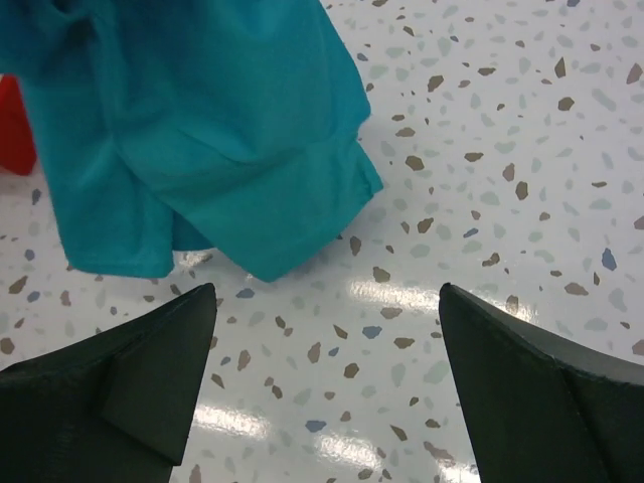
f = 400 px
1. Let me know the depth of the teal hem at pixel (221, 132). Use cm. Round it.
About 26 centimetres.
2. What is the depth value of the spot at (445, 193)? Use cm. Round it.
About 41 centimetres.
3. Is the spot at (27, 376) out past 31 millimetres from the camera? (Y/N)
Y.
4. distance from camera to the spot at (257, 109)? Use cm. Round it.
About 25 centimetres.
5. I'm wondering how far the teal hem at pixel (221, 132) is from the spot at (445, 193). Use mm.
About 245 millimetres.
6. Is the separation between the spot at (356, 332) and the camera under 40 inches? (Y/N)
Y.
